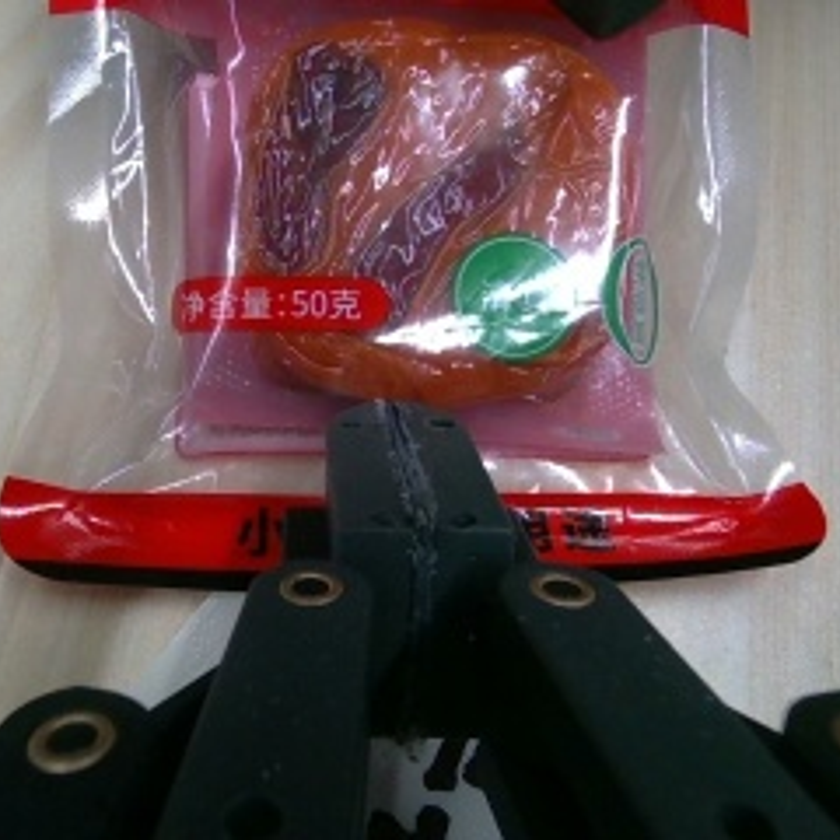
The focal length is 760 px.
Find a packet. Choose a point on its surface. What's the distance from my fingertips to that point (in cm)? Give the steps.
Where the fingertips would meet: at (391, 463), depth ≈ 11.2 cm
Packet: at (400, 201), depth ≈ 10.1 cm
Forward = object depth - fingertip depth = 10.1 - 11.2 = -1.1 cm
Right of the fingertips ≈ 0.0 cm
Down from the fingertips ≈ -3.6 cm
Straight-line distance = sqrt(forward^2 + right^2 + down^2) = sqrt((-1.1)^2 + 0.0^2 + (-3.6)^2) = 3.8 cm
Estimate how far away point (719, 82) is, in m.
0.147
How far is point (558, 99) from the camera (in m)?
0.104
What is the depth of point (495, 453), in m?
0.100
